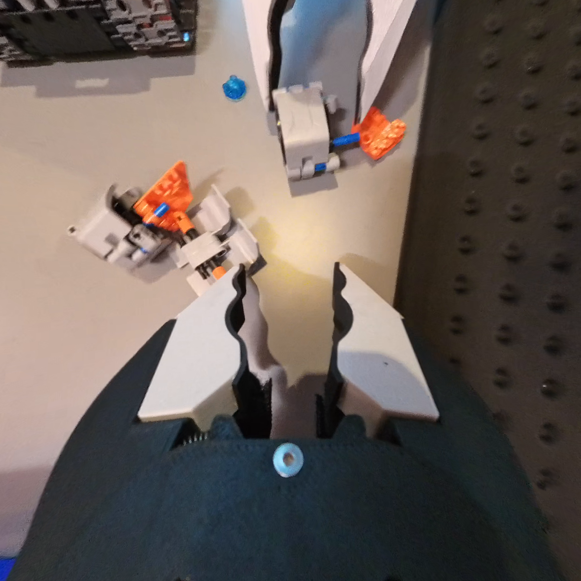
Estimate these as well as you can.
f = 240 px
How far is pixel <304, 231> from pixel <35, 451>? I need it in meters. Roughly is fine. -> 0.23 meters
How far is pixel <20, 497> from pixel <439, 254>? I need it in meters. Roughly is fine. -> 0.30 meters
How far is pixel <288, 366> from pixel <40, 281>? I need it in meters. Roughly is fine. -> 0.18 meters
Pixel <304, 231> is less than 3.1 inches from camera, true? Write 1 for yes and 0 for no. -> 0
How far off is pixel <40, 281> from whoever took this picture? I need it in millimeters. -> 170 millimeters
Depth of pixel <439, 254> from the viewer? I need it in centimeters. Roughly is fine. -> 13 centimeters
